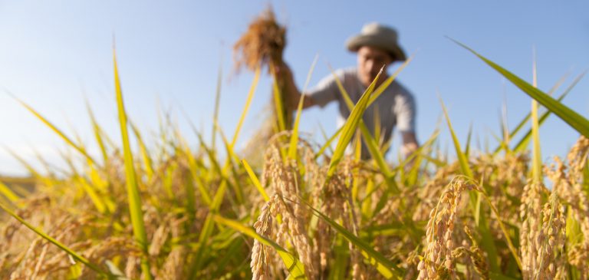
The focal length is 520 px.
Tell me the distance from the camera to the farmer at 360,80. approximately 2.82m
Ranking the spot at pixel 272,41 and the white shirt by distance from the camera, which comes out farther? the white shirt
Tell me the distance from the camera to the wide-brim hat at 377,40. approximately 2.74m
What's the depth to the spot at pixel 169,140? approximately 1.45m
